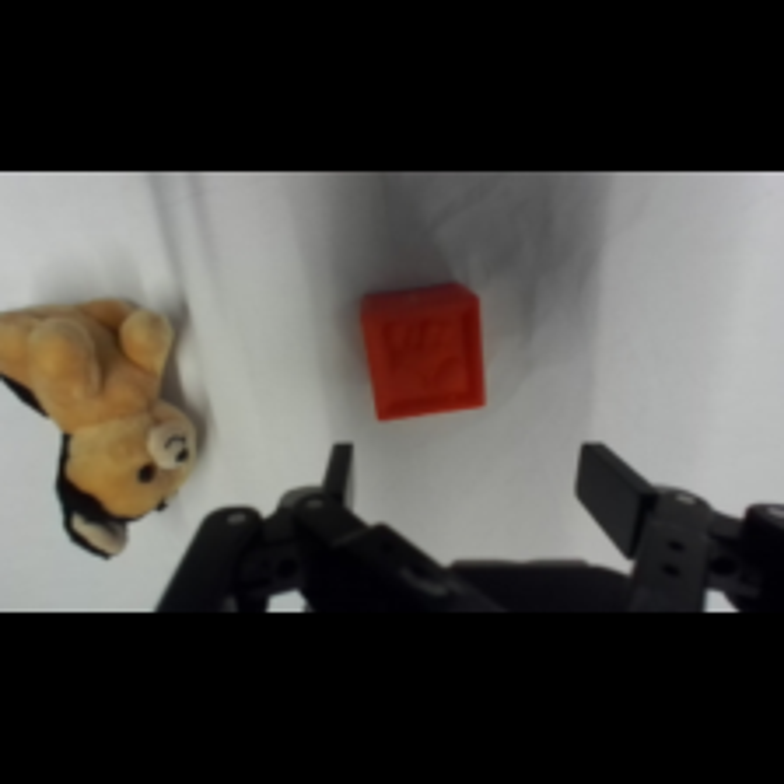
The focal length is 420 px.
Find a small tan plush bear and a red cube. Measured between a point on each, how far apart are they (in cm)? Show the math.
Small tan plush bear: at (103, 411), depth ≈ 20.8 cm
Red cube: at (421, 351), depth ≈ 20.1 cm
Difference across the image ≈ 15.9 cm
Depth difference = 20.8 - 20.1 = 0.7 cm
Straight-line distance = √(difference across the image² + depth difference²) = √(15.9² + 0.7²) = 15.9 cm
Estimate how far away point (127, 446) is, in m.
0.21
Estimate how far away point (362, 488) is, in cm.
28.3
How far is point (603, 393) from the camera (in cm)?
26.0
